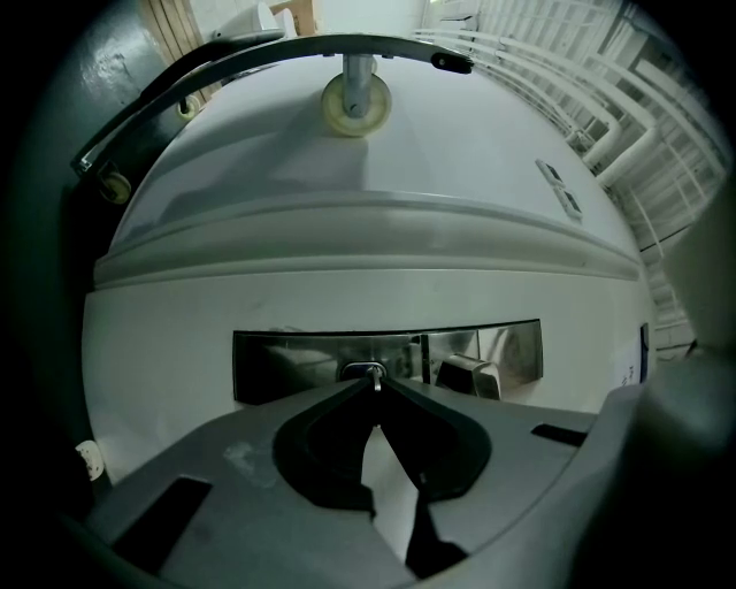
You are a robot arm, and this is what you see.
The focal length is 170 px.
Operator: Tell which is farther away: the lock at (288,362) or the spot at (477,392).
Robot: lock at (288,362)
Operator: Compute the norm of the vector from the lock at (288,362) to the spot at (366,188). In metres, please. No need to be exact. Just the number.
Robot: 0.23
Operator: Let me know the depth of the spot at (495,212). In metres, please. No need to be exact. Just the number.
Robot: 0.20
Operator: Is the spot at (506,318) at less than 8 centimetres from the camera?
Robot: No.
